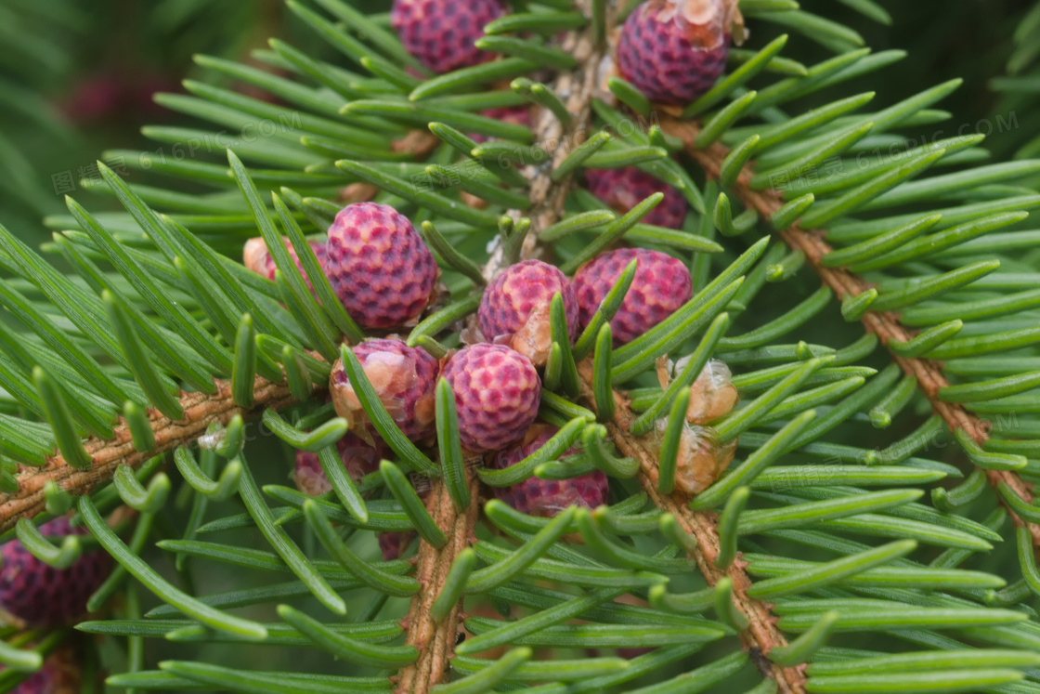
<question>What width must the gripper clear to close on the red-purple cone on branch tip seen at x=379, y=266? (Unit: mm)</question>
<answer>10 millimetres</answer>
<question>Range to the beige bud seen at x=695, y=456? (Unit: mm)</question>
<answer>103 millimetres</answer>
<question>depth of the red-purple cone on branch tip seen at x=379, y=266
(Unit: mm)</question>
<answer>108 millimetres</answer>
